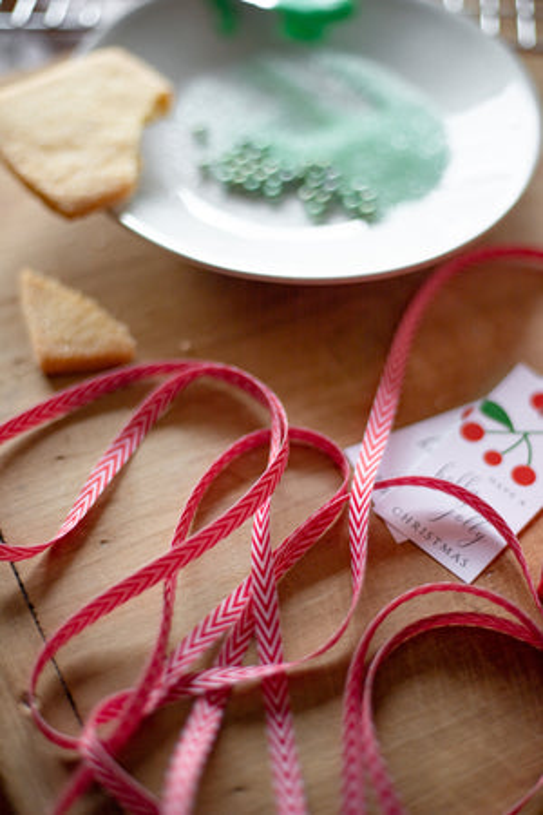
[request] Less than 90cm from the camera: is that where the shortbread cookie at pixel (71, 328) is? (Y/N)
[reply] Y.
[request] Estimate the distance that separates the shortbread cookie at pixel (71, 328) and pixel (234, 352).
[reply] 5.2cm.
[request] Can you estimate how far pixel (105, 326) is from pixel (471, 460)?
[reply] 12.3cm.
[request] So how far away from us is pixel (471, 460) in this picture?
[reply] 36.4cm.
